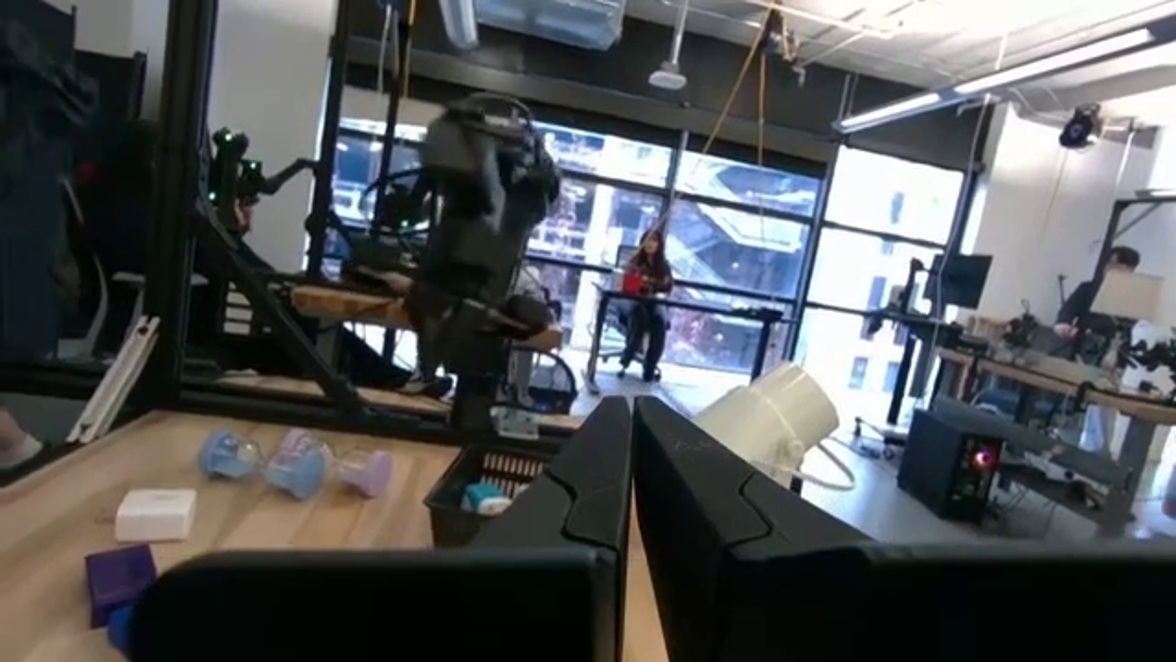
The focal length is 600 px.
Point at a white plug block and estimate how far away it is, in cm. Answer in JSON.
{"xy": [157, 512], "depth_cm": 43.8}
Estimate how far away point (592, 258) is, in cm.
449.6
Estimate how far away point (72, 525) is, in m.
0.44
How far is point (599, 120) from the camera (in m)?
4.39
